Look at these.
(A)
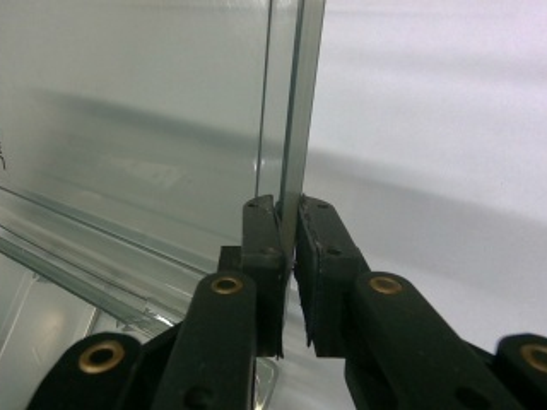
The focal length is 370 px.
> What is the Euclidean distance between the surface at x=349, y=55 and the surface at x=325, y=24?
2.3 cm.
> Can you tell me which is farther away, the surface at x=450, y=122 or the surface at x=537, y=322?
The surface at x=450, y=122.
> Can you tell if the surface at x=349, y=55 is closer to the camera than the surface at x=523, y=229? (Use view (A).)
No.
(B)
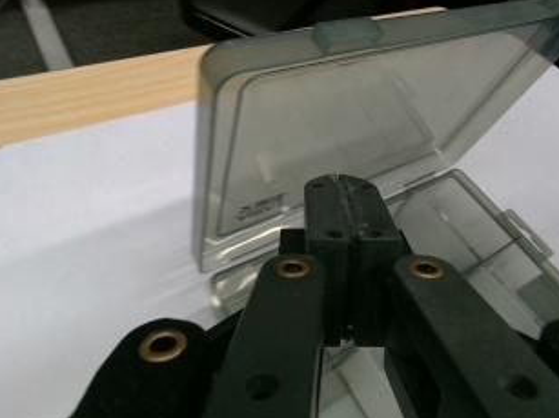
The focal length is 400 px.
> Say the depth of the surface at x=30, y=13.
136.1 cm.
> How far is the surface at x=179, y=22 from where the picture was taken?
152.5 cm.
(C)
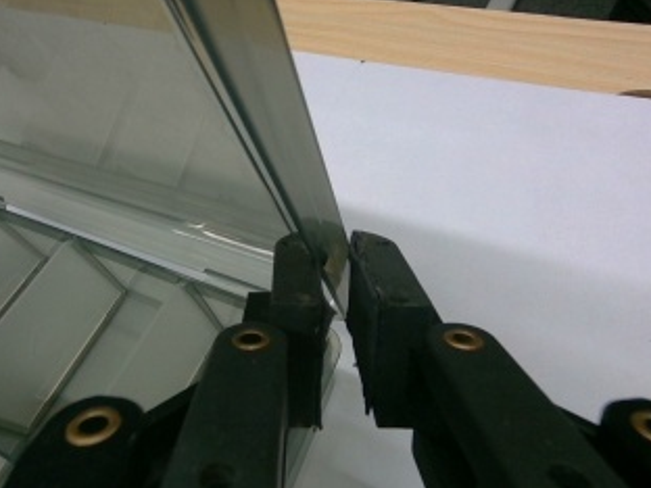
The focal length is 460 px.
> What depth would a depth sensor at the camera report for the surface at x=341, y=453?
14.5 cm.
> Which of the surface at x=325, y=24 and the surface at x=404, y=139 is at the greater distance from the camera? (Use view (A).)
The surface at x=325, y=24.
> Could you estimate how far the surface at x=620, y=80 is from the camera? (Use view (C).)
25.4 cm.
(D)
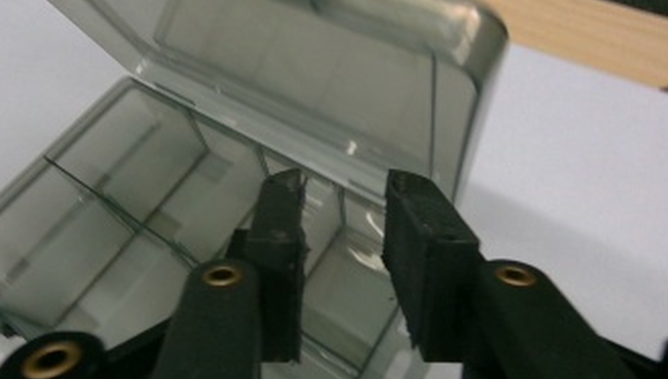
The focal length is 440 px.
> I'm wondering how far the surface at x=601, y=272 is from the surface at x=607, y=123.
9.2 cm.
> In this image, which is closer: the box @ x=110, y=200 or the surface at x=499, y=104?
The box @ x=110, y=200.
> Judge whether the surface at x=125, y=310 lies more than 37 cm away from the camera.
No.
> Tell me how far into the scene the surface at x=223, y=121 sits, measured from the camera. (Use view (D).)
22.3 cm.
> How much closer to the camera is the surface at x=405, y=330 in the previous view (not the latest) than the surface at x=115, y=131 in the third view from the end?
22.8 cm.
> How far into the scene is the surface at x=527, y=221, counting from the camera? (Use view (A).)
13.4 cm.
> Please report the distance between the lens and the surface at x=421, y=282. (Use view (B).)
6.8 cm.
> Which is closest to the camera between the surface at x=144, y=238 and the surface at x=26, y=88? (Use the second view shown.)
The surface at x=144, y=238.
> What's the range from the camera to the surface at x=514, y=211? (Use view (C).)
18.8 cm.
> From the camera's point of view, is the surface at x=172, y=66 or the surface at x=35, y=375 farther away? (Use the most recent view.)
The surface at x=172, y=66.
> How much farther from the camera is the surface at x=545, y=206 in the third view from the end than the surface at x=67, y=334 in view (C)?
16.7 cm.
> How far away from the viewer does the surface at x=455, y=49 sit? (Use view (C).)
28.5 cm.
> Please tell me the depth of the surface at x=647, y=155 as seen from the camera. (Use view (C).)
19.6 cm.
